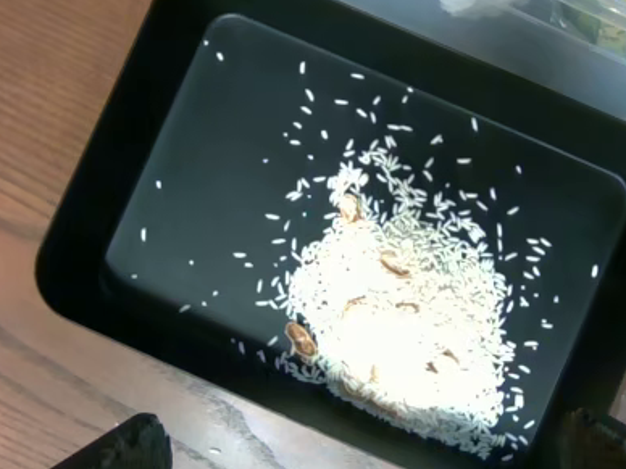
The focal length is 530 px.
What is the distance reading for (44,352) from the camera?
296 millimetres

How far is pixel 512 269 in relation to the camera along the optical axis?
26.9 centimetres

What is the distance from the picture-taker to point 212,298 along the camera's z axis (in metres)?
0.28

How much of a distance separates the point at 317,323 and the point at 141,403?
0.346 ft

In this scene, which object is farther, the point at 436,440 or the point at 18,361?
the point at 18,361

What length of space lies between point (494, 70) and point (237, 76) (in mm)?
135

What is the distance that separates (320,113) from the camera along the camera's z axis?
28.6cm

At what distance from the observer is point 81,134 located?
11.94 inches

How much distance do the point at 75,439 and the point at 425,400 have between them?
190 millimetres

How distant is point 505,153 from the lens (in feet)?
0.90

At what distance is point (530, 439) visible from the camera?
0.860 ft

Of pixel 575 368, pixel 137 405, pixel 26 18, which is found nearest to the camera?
pixel 575 368

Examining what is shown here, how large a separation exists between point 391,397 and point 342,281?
6.5 centimetres

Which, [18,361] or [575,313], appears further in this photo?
[18,361]

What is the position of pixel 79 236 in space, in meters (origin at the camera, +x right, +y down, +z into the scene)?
(-0.115, 0.001, 0.272)

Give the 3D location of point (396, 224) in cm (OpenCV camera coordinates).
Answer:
(4.5, -0.5, 27.7)

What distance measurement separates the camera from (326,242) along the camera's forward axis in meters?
0.28

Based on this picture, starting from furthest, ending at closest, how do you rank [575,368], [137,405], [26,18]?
[26,18] > [137,405] > [575,368]

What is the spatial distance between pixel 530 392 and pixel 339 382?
10.1cm

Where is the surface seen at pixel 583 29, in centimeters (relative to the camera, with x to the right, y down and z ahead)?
(10.3, -7.8, 19.2)

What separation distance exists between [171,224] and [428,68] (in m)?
0.16

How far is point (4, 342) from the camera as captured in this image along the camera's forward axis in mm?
298

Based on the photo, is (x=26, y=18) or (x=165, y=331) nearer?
(x=165, y=331)
